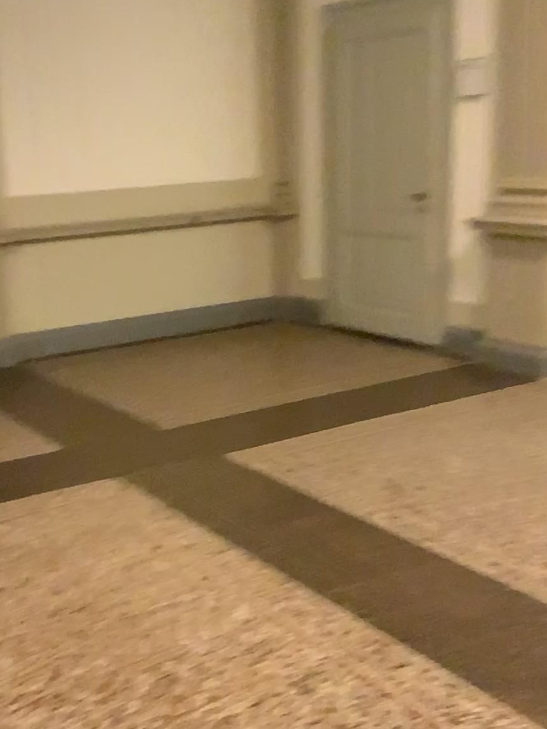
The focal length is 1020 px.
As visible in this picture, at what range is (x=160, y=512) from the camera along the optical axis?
13.0 feet

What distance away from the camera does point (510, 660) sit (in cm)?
285

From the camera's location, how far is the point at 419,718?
2.59 meters

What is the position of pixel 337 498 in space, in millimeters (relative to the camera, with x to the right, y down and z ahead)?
(255, 535, 4095)

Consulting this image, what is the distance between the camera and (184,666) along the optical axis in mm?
2842

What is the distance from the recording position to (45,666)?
285cm

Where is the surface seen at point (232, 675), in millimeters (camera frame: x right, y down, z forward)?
(-114, 856, 2794)

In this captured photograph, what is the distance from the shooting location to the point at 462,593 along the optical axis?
128 inches

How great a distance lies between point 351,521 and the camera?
3862 mm

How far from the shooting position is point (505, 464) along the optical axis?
4.46 metres

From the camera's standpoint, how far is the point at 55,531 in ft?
12.5
